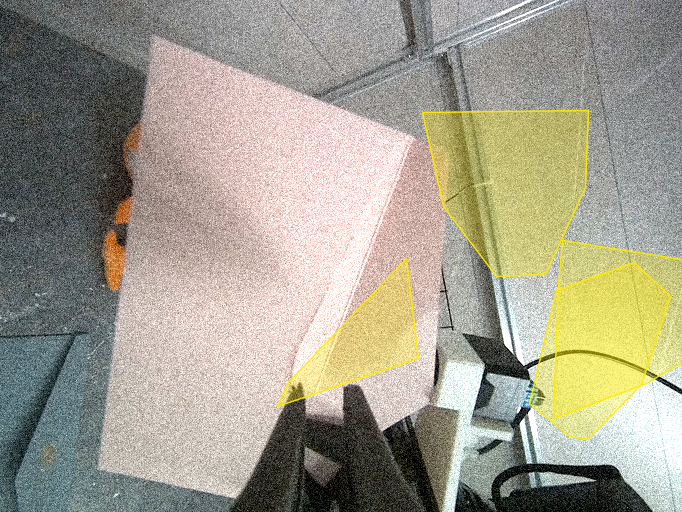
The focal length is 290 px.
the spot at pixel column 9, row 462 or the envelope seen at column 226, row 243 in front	the envelope seen at column 226, row 243
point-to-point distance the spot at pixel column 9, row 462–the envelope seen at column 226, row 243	0.324 metres
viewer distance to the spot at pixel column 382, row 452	0.070 metres
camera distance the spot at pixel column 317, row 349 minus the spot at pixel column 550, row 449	-0.481 metres
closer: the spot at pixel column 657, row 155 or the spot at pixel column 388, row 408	the spot at pixel column 388, row 408
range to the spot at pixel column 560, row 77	0.552 metres
